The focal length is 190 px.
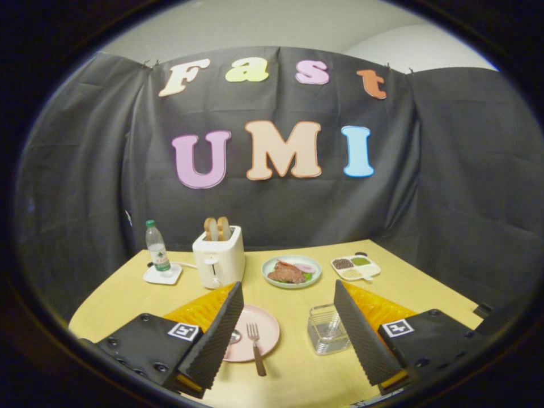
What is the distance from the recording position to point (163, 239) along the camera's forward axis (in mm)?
867

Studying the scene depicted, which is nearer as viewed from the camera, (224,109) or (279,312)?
(279,312)

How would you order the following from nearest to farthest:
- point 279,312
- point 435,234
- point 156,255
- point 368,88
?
point 279,312, point 156,255, point 435,234, point 368,88

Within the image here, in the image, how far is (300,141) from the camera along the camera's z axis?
0.834 meters

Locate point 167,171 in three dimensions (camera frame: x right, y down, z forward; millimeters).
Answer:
(-535, -193, 826)

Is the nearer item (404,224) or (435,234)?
(435,234)

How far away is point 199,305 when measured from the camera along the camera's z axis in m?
0.097

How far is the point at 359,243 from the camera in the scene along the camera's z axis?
2.720 ft

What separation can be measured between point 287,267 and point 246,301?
0.188m

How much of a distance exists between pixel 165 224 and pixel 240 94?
0.847m

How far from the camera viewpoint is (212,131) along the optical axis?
2.647ft

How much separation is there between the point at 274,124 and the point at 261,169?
259 millimetres

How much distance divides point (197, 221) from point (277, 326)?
699 mm

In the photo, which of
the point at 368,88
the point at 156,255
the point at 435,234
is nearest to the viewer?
the point at 156,255

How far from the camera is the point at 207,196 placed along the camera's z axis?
85.6 cm

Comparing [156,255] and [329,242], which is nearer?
[156,255]

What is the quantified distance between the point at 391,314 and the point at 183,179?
94.4cm

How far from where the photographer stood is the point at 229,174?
844 mm

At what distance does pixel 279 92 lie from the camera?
2.569 ft

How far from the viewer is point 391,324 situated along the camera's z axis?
5.6cm

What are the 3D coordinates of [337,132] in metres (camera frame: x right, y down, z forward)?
(0.320, -0.421, 0.832)

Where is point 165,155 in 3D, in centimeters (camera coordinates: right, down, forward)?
(-55.1, -28.7, 81.3)

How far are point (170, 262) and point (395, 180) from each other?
3.884 feet
